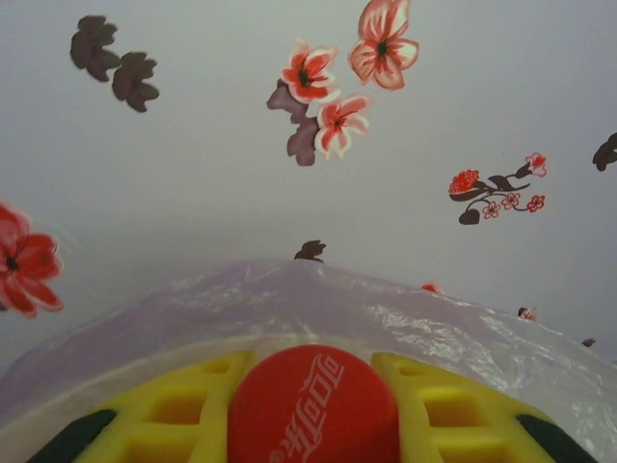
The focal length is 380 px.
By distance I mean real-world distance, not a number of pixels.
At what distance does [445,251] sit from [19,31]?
1.349ft

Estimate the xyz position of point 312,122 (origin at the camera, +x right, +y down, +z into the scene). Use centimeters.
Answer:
(0.4, -9.2, 31.9)

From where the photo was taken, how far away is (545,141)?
372 mm

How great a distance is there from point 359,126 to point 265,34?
106 millimetres

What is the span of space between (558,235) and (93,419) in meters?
0.50

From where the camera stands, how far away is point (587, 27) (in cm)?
32.5

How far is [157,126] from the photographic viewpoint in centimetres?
29.6

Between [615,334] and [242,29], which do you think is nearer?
[242,29]

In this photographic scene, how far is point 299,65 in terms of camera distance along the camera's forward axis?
296 millimetres

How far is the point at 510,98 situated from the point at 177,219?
0.32 metres

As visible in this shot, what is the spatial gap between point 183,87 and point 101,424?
27.2 centimetres

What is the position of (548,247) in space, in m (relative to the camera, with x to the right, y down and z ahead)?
(0.282, 0.019, 0.443)

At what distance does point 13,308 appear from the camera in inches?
13.58

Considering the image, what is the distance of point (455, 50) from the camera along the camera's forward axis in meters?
0.31

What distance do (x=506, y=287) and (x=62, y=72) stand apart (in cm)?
49.6

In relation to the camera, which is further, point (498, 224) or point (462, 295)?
point (462, 295)

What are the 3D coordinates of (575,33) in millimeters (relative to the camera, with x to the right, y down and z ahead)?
(231, -171, 325)

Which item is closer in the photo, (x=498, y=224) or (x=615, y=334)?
(x=498, y=224)

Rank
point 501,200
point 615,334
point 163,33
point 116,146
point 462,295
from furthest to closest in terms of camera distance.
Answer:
point 615,334
point 462,295
point 501,200
point 116,146
point 163,33

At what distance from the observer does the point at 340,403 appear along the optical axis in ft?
0.23

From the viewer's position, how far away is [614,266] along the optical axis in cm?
48.2

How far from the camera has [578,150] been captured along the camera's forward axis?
38.6cm

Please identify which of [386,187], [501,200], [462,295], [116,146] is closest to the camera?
[116,146]
